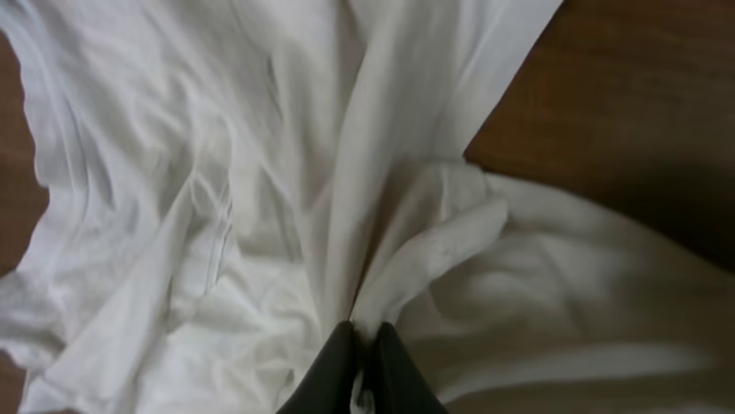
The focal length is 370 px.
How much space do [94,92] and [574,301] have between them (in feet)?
0.865

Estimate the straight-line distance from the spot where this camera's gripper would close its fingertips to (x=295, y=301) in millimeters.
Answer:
115

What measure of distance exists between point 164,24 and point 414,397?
19.3 cm

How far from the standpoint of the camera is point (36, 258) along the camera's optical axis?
217 mm

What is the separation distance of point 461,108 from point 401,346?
4.85 inches

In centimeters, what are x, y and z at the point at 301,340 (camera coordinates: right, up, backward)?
(-3.7, -7.3, -20.6)

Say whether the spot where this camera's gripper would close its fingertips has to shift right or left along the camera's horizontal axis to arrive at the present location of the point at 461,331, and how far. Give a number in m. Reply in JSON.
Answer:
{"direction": "right", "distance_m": 0.048}

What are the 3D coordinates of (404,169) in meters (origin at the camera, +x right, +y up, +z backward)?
(0.016, 0.018, -0.171)

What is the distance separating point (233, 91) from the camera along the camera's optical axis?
178mm

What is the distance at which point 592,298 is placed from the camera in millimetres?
184

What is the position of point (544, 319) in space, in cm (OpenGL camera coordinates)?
(8.9, -5.6, -18.8)

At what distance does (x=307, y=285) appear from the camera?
19.9 cm

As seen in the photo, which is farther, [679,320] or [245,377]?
[245,377]

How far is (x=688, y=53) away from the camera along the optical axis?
16.2 centimetres

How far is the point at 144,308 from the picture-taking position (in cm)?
21.3

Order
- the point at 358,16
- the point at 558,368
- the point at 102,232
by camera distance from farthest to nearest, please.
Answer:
1. the point at 102,232
2. the point at 558,368
3. the point at 358,16

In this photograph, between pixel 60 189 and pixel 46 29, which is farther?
pixel 60 189

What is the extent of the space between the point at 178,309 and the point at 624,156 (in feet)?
0.807

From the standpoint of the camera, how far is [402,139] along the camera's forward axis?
168 mm

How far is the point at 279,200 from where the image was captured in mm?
190

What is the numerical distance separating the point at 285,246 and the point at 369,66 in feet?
0.324

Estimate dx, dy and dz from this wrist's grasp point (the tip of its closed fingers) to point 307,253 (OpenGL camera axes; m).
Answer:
(-0.031, 0.010, -0.098)

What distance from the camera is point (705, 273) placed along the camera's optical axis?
181 mm

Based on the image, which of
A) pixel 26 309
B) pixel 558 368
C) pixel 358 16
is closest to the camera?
pixel 358 16

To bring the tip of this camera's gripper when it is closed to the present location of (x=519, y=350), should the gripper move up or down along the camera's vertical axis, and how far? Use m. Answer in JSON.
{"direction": "down", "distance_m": 0.039}

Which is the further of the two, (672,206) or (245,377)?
(245,377)
